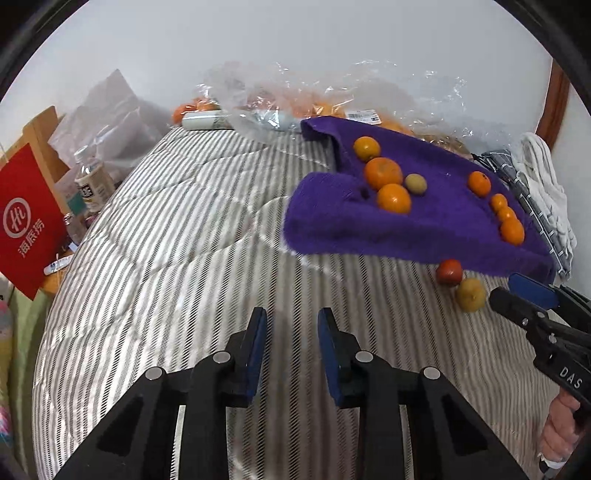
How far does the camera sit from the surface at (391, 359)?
I'd say 11.7 centimeters.

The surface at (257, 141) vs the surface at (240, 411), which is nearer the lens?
The surface at (240, 411) is closer.

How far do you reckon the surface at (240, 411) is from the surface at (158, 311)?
The distance is about 7.8 centimeters.

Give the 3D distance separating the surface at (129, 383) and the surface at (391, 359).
Roughly 15.6 centimeters.

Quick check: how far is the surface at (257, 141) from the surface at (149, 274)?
The distance is about 21.5 centimeters.

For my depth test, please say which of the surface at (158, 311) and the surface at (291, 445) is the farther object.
The surface at (158, 311), by depth.

